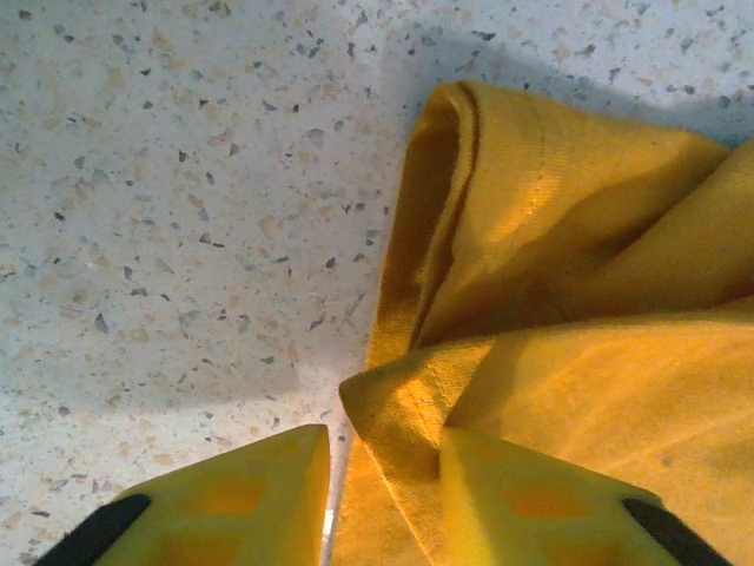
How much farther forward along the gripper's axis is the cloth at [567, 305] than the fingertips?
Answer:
roughly 0.020 metres
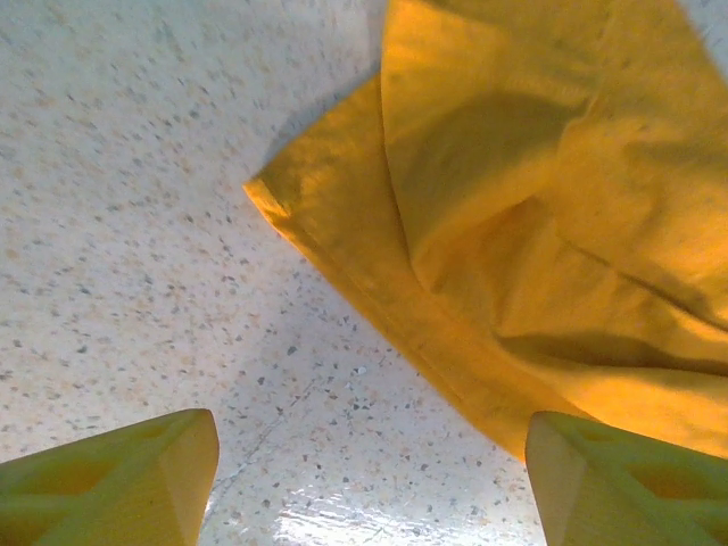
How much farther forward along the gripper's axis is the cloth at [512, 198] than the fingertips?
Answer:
roughly 0.121 metres
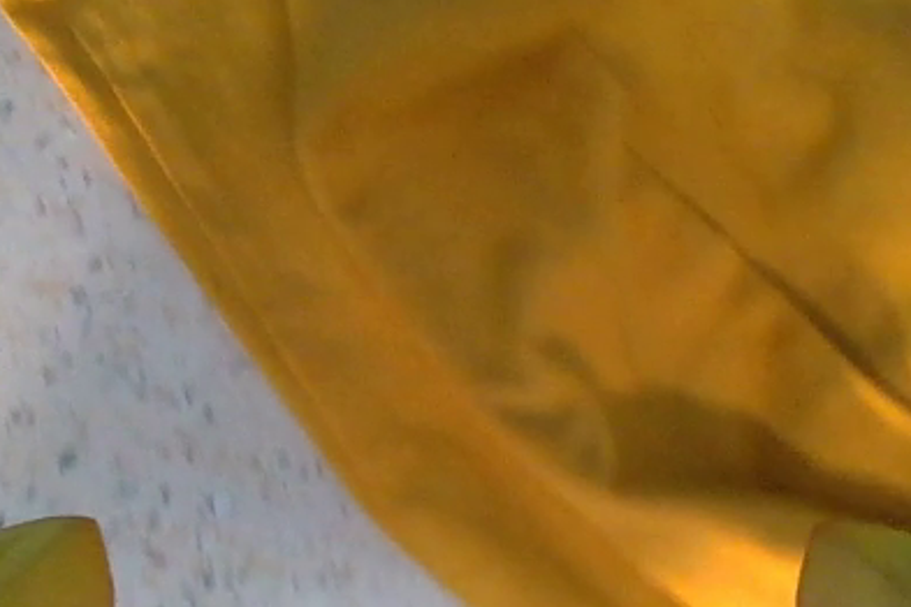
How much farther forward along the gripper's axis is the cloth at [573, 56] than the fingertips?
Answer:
roughly 0.111 metres
